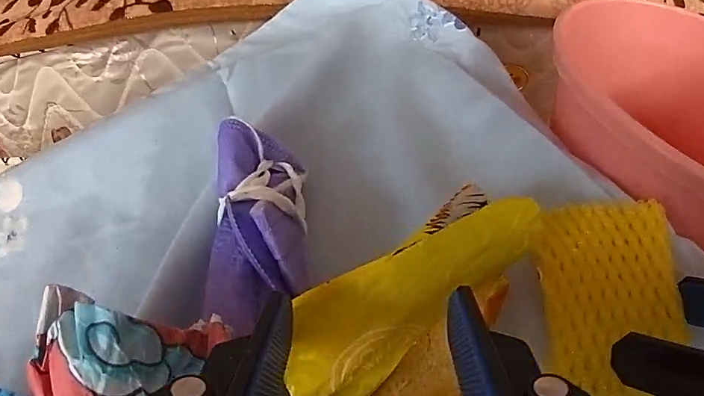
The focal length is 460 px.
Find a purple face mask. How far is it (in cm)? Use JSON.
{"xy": [260, 214], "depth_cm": 15.1}
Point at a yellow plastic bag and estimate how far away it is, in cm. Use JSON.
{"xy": [404, 289], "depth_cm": 13.2}
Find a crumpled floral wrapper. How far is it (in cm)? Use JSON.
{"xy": [121, 347], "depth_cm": 9.7}
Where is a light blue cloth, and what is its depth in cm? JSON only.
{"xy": [128, 169], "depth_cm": 20.4}
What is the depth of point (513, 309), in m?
0.154
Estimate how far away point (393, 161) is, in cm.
21.2
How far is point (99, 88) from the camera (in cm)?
43.8
